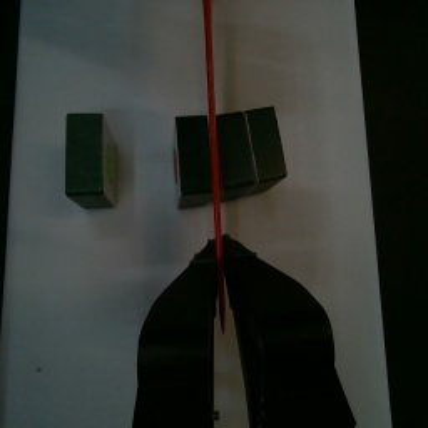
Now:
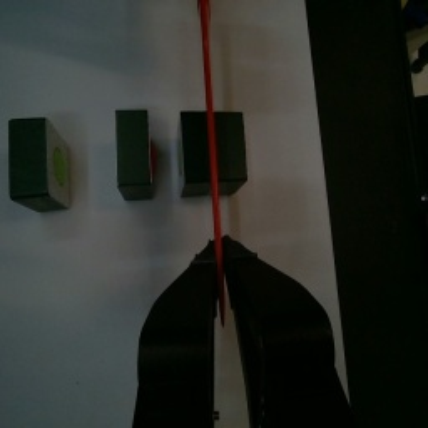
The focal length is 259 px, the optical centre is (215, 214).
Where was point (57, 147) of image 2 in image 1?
[109, 145]
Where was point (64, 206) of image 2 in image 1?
[111, 205]
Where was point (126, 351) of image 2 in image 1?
hidden
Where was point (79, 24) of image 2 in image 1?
[129, 19]
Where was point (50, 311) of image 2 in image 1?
[93, 312]
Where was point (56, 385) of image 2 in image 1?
[97, 388]
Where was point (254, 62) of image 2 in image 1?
[304, 69]
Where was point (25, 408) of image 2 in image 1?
[67, 409]
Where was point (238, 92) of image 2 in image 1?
[287, 99]
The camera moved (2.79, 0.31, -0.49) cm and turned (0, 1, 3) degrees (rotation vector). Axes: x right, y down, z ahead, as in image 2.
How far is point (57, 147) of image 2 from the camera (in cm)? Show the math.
Match in image 1: (109, 145)
Lens distortion: small, but non-square pixels can throw off triangulation
Depth by eye ≈ 14.8 cm
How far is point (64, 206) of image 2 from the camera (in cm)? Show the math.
Match in image 1: (111, 205)
Lens distortion: small
Without the rotation = (111, 205) rotated by (0, -1, -3) degrees = (105, 211)
Parallax in x = 105 - 64 = 41 px
Pixels from centre = 105 - 215 = -110 px
Depth = (focal length * move right - pixels from centre * move ahead) / parallax = (259 * 2.79 - (-110) * (-0.49)) / 41 = (722.61 - 53.9) / 41 = 668.71 / 41 = 16.3 cm
